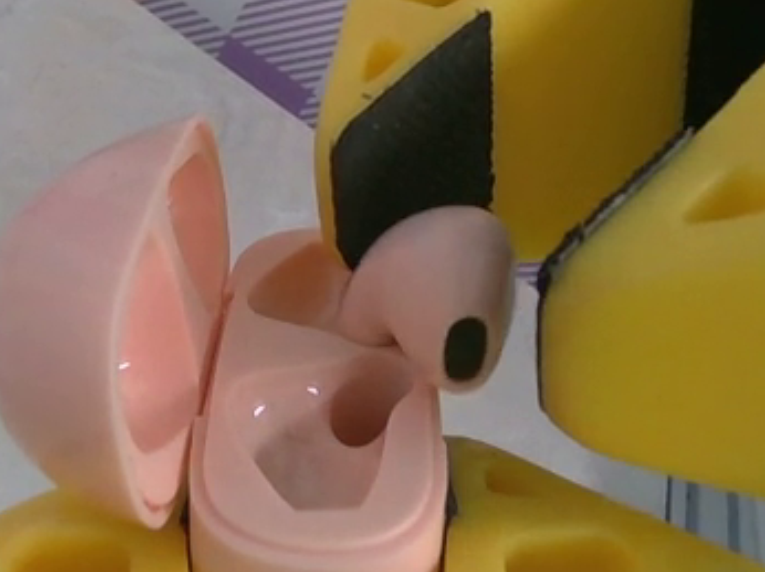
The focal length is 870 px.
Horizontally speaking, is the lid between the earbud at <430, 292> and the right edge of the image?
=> No.
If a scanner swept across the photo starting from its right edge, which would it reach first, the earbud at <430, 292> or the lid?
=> The earbud.
